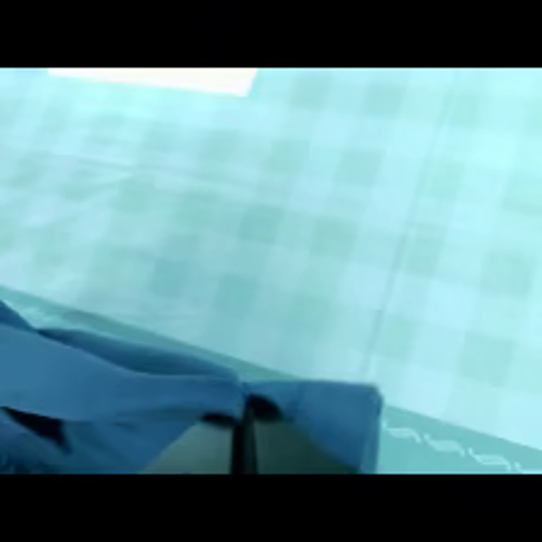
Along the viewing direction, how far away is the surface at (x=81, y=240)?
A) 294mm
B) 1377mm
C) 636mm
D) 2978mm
C
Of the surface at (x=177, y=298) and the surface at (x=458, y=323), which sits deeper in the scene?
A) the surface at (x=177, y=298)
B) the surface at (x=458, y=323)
A
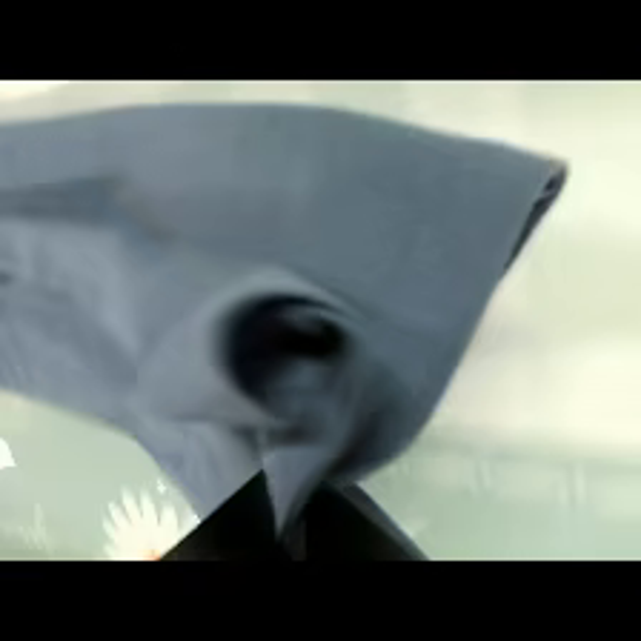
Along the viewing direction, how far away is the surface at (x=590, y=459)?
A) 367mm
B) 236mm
B
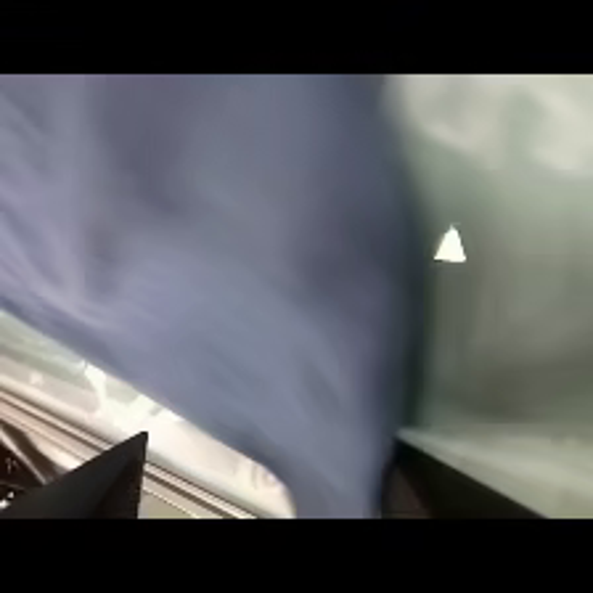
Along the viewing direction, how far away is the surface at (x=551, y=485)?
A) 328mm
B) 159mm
B
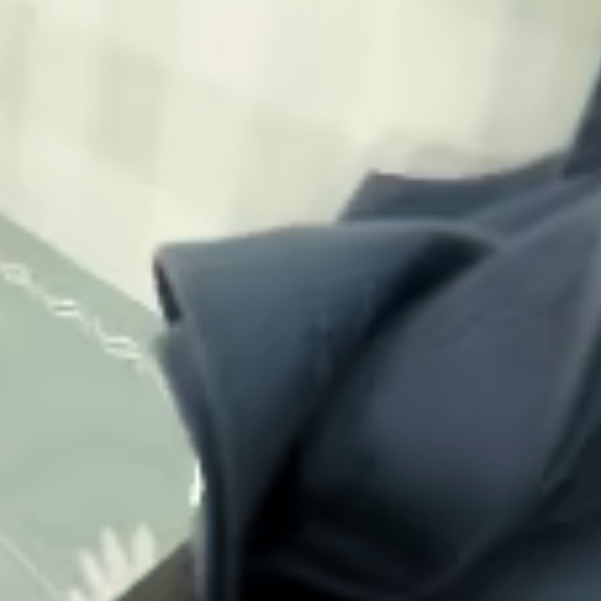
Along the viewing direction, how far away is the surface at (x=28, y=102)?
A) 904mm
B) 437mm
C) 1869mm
B
